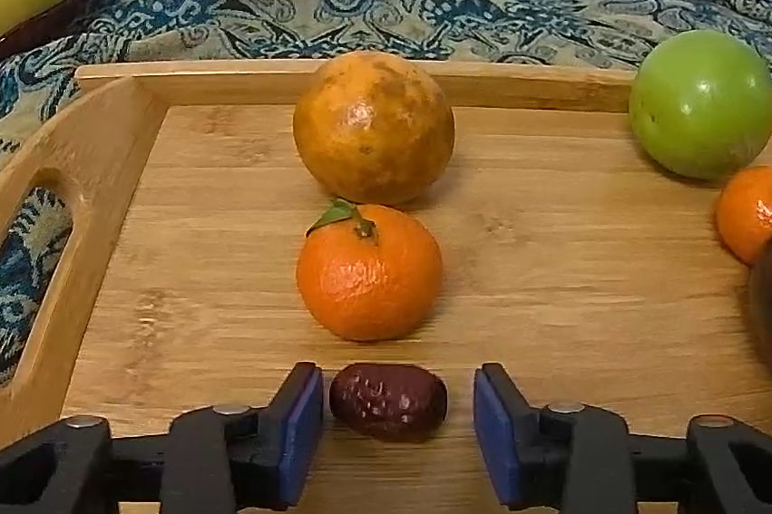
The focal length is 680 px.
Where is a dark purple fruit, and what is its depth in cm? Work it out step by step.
Location: (393, 402)
Opposite edges: (387, 363), (387, 440)
Span in pixels = 440 - 363 = 77 px
Physical span ≈ 1.9 cm
Distance = focal length * physical span / span in pixels = 680 * 1.9 / 77 = 16.8 cm
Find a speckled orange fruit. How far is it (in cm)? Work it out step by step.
Location: (372, 119)
Opposite edges: (293, 127), (454, 127)
Span in pixels = 454 - 293 = 161 px
Physical span ≈ 5.2 cm
Distance = focal length * physical span / span in pixels = 680 * 5.2 / 161 = 22.0 cm
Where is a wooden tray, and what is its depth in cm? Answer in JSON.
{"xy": [589, 275], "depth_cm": 21.5}
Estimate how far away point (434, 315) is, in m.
0.199
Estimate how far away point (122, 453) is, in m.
0.092
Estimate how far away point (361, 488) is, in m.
0.156
